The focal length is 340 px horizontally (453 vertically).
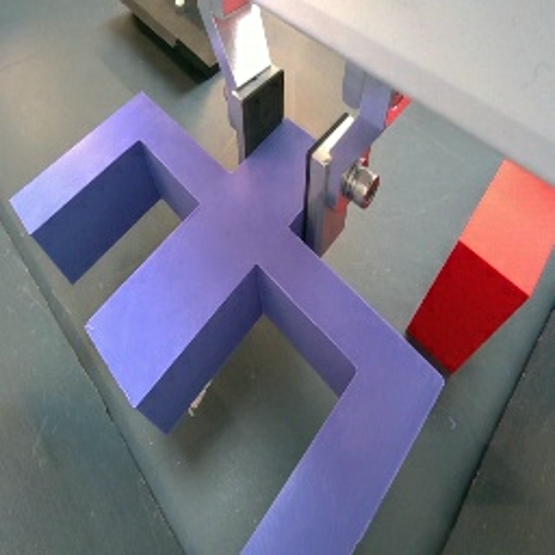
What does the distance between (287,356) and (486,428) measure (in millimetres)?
107

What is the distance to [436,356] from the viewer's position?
187 mm

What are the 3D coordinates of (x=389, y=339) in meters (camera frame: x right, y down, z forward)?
(0.038, 0.015, 0.109)

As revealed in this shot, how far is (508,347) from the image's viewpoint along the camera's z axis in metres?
0.191

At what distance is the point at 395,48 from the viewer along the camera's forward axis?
0.218ft

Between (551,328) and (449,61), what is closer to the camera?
(449,61)

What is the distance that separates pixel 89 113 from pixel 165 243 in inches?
7.83

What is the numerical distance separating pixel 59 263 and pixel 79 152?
0.040 meters

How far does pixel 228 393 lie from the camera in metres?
0.182

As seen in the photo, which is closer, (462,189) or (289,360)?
(289,360)

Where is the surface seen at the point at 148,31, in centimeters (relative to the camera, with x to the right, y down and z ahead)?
(-11.6, -17.4, 31.7)

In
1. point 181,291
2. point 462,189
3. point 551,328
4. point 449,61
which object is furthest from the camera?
point 462,189

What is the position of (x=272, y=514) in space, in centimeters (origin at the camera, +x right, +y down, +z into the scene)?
(0.0, 4.9, 9.2)

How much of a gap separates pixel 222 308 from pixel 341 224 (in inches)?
2.39

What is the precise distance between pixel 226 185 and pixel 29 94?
248 mm

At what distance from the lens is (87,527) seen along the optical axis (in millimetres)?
133

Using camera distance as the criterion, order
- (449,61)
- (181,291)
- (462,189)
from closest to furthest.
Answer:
(449,61)
(181,291)
(462,189)

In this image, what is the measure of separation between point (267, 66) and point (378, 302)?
0.391 feet

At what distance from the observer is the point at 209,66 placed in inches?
11.15

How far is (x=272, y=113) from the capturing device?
148 mm

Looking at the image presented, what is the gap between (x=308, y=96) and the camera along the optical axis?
0.278m

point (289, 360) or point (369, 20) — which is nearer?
point (369, 20)

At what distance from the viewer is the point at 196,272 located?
0.412 ft
